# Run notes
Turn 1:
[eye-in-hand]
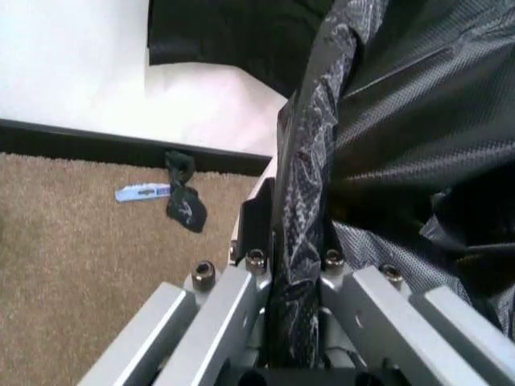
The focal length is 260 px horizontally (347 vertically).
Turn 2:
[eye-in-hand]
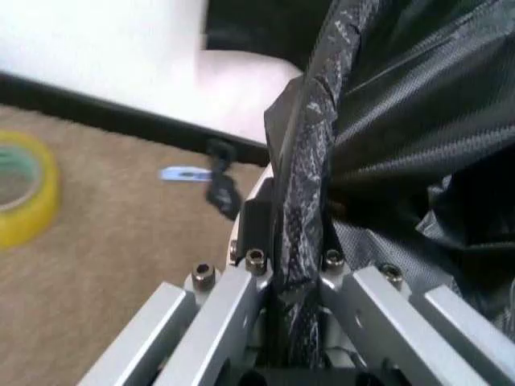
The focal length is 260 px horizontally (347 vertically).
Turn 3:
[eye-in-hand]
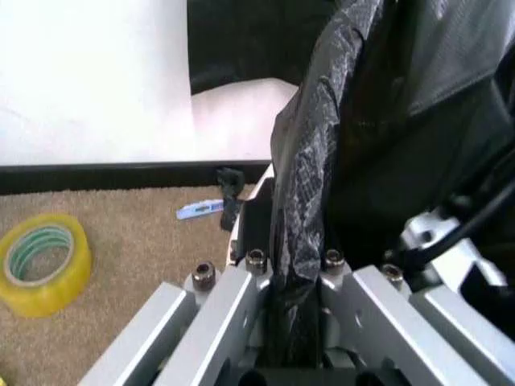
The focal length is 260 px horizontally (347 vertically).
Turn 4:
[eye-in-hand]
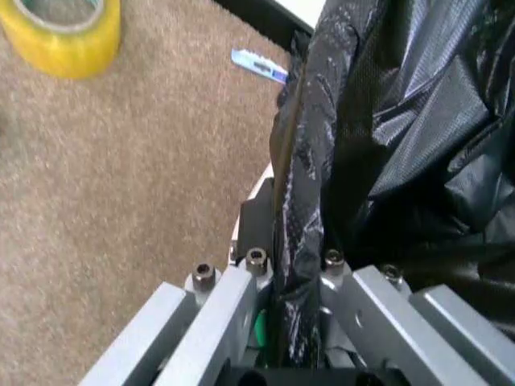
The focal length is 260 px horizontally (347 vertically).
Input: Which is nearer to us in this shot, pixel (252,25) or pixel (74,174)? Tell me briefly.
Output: Closer: pixel (74,174)
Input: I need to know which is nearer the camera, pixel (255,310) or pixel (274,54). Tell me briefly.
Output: Pixel (255,310) is closer to the camera.
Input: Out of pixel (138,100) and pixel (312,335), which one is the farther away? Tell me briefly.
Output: Pixel (138,100) is more distant.
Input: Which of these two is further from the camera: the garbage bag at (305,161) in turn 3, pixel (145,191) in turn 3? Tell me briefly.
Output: The farther one is pixel (145,191) in turn 3.
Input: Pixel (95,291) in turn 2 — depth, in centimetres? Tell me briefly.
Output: The camera is 36.3 cm from pixel (95,291) in turn 2.
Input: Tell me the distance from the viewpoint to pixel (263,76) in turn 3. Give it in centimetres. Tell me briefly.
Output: I'd estimate 45.9 cm.
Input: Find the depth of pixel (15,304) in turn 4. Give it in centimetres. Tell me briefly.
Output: The depth is 24.6 cm.
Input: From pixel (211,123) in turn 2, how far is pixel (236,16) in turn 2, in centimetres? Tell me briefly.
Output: Estimated: 19.7 cm.
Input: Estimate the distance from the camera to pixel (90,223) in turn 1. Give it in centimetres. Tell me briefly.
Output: Close to 42.8 cm.
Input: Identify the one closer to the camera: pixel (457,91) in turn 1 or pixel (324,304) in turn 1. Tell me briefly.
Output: Pixel (324,304) in turn 1 is closer to the camera.
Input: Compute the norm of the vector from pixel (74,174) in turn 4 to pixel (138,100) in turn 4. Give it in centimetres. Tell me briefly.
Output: The distance is about 10.2 cm.
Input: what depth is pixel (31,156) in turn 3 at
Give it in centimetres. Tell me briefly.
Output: It's 45.2 cm away.
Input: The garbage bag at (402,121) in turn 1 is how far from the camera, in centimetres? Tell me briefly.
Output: It's about 12.1 cm away.
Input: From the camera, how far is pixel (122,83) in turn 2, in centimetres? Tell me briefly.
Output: Pixel (122,83) in turn 2 sits about 43.9 cm away.
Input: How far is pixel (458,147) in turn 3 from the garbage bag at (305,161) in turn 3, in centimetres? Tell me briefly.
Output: Close to 8.2 cm.
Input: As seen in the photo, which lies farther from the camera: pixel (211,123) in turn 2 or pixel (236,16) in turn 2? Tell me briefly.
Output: Pixel (211,123) in turn 2, by depth.
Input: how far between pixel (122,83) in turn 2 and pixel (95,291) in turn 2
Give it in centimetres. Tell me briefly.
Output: Somewhere around 25.5 cm.
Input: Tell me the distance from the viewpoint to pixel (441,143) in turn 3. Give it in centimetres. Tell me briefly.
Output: Approximately 12.2 cm.
